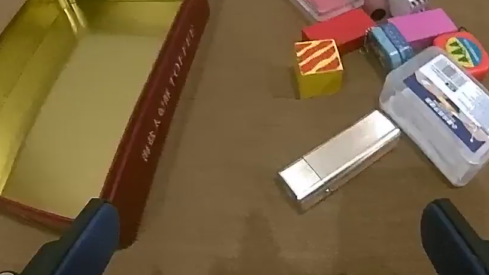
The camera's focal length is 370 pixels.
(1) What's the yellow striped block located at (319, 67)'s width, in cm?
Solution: 3.6 centimetres
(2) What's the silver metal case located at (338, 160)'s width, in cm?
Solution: 2.8 centimetres
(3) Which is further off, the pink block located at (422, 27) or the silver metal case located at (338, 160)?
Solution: the pink block
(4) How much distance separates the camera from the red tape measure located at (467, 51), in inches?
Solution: 10.6 inches
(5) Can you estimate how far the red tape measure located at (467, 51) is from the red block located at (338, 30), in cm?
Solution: 11.0 centimetres
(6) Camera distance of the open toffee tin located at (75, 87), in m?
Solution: 0.297 metres
